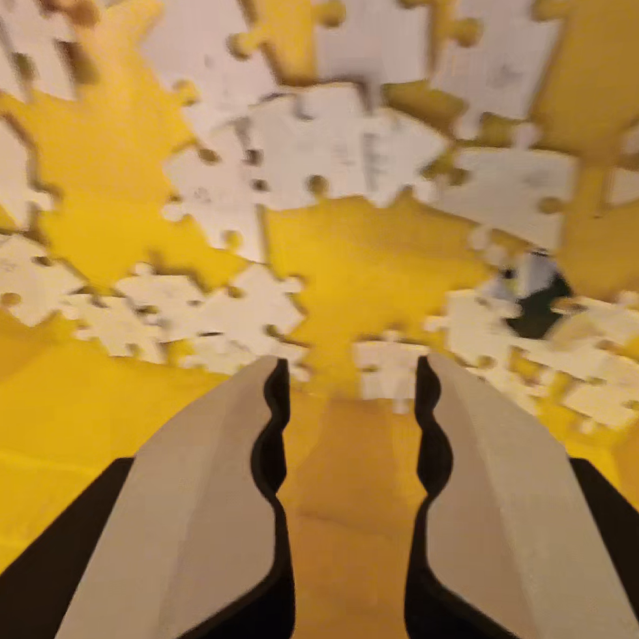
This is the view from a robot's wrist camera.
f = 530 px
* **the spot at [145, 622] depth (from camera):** 2.4 inches.
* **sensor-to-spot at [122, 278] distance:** 7.2 inches.
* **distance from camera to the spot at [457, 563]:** 2.6 inches.
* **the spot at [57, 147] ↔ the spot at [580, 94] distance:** 5.3 inches.
